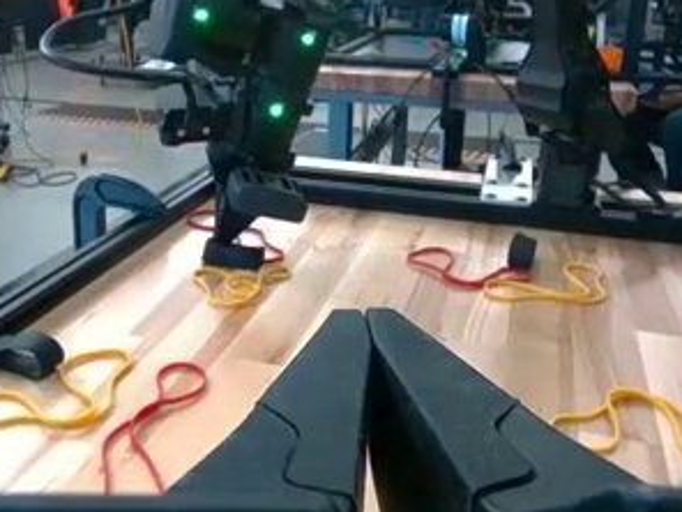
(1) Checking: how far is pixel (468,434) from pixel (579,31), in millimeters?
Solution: It's about 665 mm.
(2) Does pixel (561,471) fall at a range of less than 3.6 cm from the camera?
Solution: no
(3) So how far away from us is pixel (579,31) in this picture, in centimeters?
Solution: About 66.6 cm.
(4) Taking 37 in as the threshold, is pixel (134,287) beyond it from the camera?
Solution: no
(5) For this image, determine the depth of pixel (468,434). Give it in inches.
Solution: The depth is 2.7 in.
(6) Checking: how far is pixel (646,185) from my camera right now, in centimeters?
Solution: Looks like 76.3 cm.
